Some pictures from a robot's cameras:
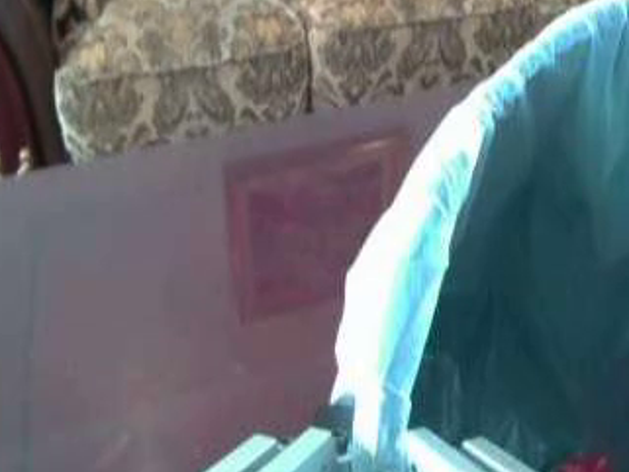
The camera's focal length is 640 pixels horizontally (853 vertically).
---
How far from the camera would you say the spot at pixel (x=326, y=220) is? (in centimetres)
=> 85.3 cm.
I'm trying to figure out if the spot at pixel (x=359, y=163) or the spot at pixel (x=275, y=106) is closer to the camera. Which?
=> The spot at pixel (x=359, y=163).
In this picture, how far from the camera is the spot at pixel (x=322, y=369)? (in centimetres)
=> 67.7 cm.
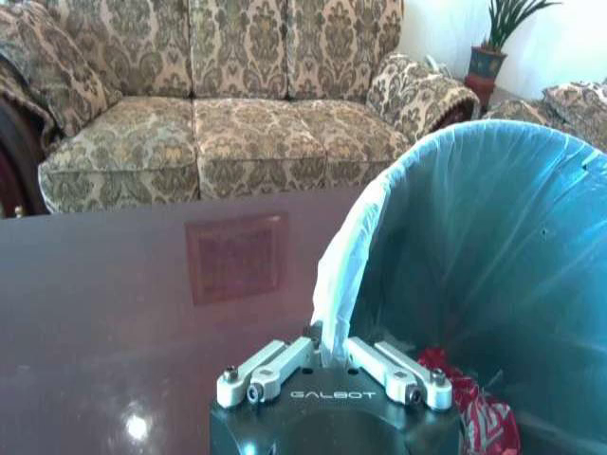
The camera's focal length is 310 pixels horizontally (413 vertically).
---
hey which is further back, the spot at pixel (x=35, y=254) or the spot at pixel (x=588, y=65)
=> The spot at pixel (x=588, y=65).
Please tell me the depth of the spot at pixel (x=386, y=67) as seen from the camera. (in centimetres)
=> 187.5 cm.
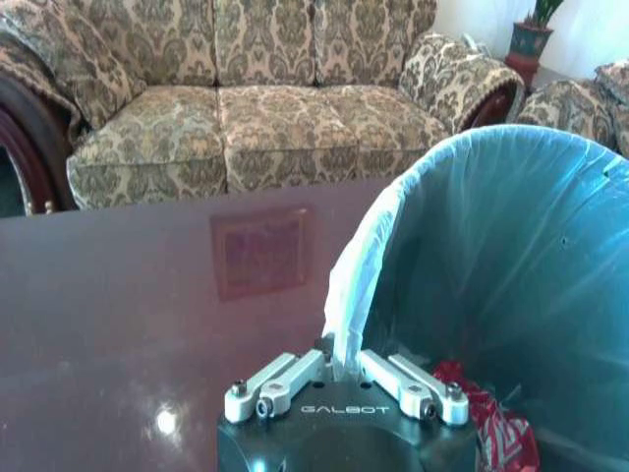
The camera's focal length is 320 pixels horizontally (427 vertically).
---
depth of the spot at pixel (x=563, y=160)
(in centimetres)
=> 24.5 cm.
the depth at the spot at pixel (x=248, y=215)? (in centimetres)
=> 84.6 cm.
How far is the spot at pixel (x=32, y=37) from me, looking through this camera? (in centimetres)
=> 104.3 cm.
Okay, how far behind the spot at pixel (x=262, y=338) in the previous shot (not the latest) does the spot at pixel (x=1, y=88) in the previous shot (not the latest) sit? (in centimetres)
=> 39.5 cm.
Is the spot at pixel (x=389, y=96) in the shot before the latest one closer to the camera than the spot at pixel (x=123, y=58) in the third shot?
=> No.
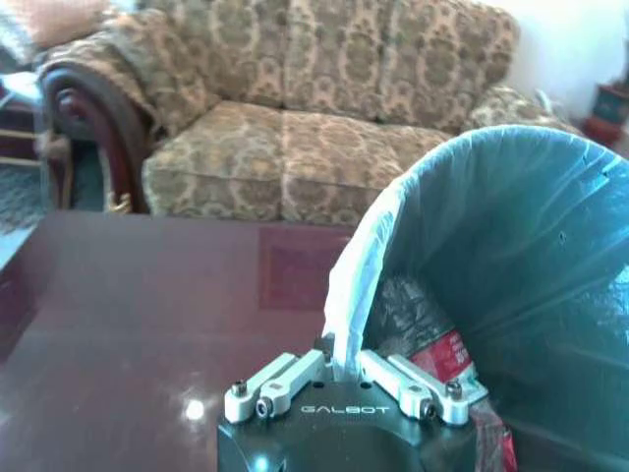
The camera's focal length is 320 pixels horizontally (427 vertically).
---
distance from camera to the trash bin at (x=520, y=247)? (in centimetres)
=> 28.4 cm.
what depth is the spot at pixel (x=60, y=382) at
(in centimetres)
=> 53.0 cm.
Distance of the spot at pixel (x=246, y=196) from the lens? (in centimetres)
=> 126.1 cm.
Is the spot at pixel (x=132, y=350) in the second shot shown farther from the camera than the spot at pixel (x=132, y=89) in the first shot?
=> No.
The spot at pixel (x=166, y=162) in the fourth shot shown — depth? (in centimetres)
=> 119.5 cm.
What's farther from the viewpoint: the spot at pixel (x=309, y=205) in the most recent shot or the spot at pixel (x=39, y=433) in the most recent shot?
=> The spot at pixel (x=309, y=205) in the most recent shot.
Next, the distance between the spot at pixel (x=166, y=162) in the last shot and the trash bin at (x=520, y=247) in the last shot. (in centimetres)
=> 120.0 cm.
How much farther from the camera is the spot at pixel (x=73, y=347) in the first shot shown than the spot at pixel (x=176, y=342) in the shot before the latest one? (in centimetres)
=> 14.4 cm.
